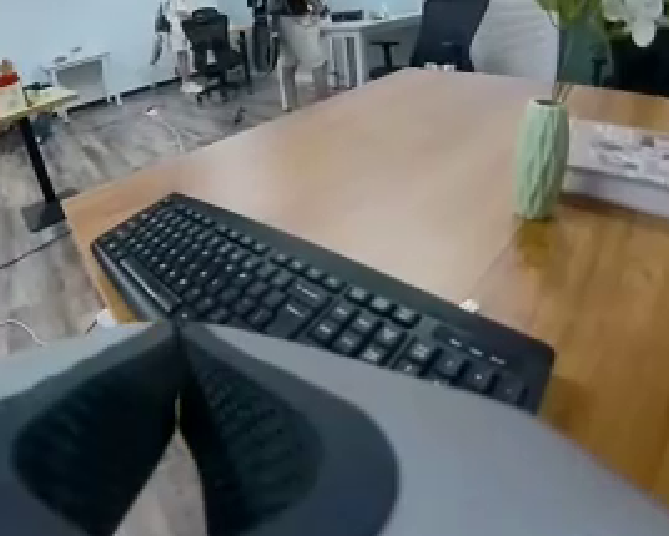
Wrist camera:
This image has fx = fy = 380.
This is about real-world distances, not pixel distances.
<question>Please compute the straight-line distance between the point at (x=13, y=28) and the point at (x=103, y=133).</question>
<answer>193 cm</answer>
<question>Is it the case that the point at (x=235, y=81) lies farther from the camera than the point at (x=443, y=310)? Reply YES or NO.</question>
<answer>YES</answer>
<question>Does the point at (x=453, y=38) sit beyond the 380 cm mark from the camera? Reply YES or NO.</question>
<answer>NO</answer>
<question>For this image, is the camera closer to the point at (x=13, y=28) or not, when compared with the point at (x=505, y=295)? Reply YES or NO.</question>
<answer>NO</answer>
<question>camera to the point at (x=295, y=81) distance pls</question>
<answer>308 cm</answer>
